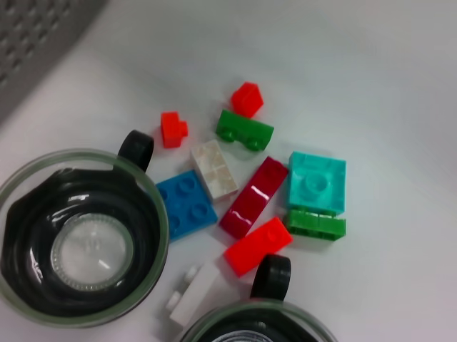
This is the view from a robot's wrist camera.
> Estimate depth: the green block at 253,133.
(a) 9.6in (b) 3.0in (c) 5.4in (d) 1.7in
a
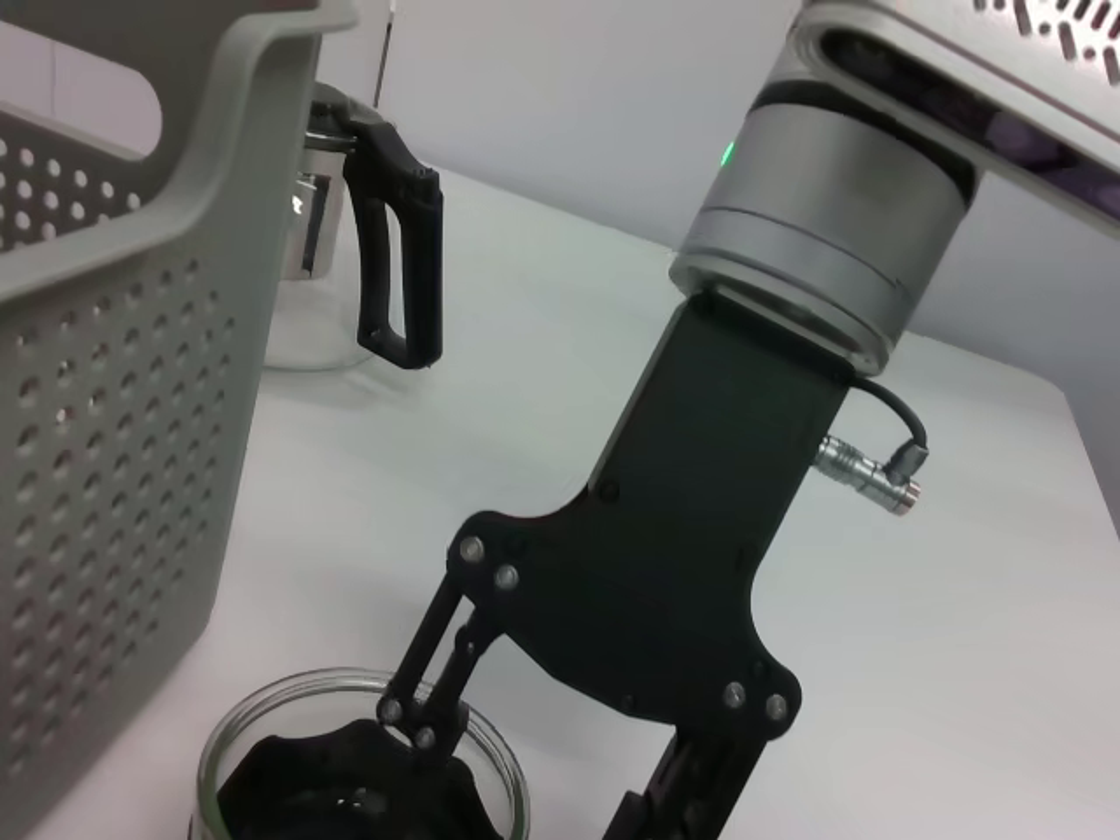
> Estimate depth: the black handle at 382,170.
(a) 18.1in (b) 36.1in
a
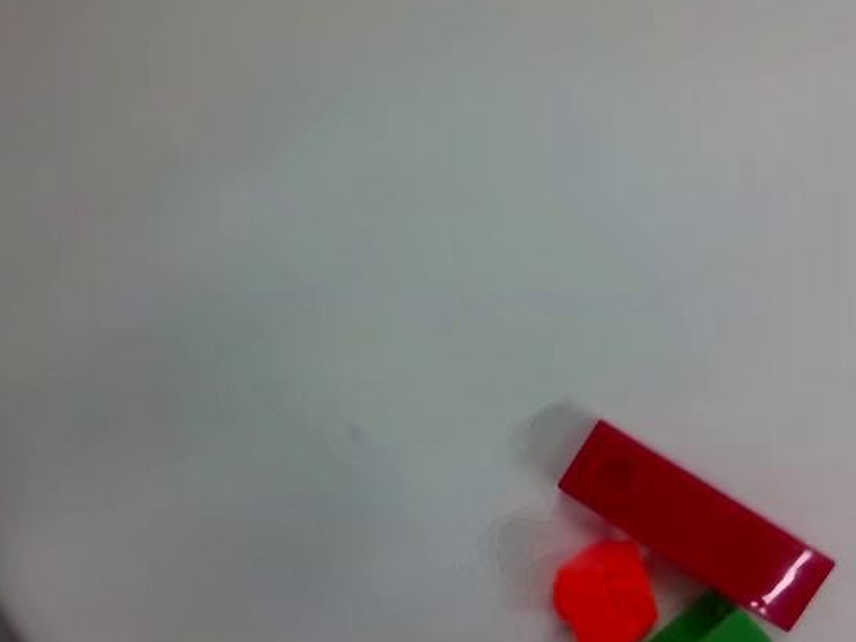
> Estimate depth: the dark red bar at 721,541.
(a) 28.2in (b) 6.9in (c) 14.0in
b
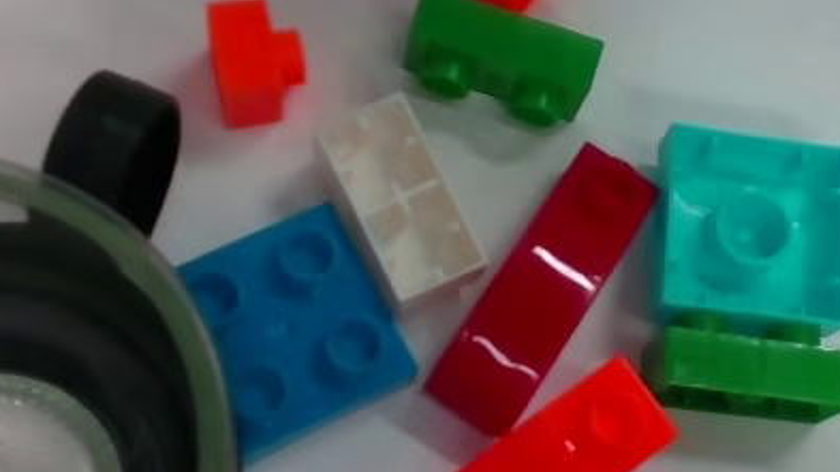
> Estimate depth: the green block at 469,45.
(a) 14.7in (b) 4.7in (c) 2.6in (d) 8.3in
d
